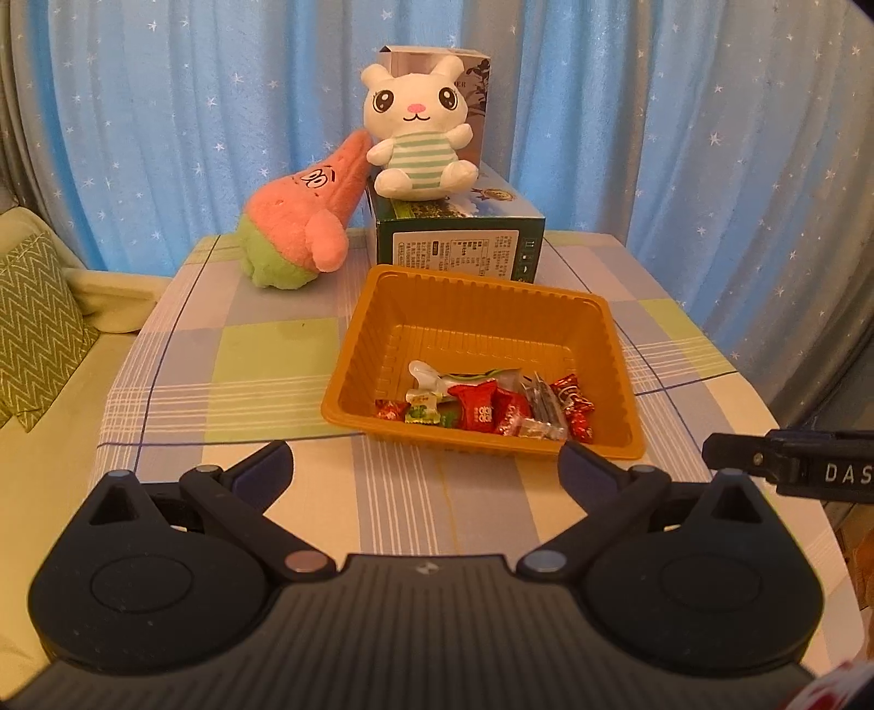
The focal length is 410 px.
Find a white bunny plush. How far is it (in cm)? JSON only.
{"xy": [417, 114], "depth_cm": 40.1}
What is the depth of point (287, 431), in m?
0.371
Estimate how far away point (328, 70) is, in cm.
63.4
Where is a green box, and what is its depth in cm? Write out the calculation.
Position in the image: (486, 230)
Opposite edges: (368, 206), (544, 227)
Size in pixels = sqrt((544 - 368)**2 + (227 - 206)**2) = 177 px
Real size ~ 21.4 cm
Distance from the camera = focal length * real size / size in pixels = 410 * 21.4 / 177 = 49.6 cm
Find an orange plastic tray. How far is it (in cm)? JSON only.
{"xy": [453, 321], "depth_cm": 47.2}
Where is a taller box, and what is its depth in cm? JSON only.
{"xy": [402, 60], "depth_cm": 42.2}
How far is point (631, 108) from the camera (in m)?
0.567
